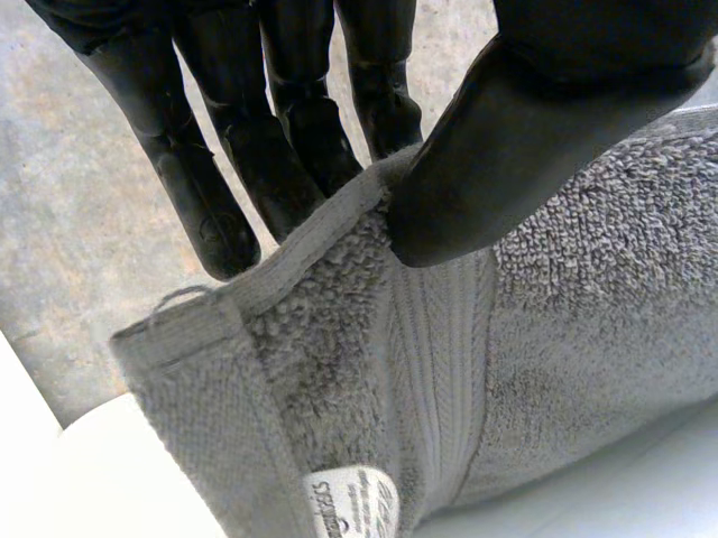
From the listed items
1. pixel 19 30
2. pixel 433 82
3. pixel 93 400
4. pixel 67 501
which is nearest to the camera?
pixel 67 501

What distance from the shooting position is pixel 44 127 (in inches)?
22.65

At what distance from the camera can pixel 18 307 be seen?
1.956 ft

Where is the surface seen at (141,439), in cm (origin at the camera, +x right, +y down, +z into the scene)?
(-25.5, 19.6, 51.1)

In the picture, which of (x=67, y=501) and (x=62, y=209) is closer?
(x=67, y=501)

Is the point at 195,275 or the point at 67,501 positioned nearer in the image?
the point at 67,501

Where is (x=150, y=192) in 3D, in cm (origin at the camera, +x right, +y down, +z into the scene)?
(-30.2, -11.7, 63.3)

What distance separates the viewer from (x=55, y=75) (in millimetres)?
571

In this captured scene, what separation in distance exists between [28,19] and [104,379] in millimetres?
490

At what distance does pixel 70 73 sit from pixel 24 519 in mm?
532

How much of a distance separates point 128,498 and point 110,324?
1.001ft

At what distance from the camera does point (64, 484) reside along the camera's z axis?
18.59 inches

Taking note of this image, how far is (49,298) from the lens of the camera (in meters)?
0.608

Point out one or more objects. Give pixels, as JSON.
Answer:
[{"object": "label", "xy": [353, 498]}]

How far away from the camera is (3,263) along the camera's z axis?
583 millimetres

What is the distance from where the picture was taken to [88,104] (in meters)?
0.589

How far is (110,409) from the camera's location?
0.625 metres

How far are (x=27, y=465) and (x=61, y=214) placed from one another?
0.318 meters
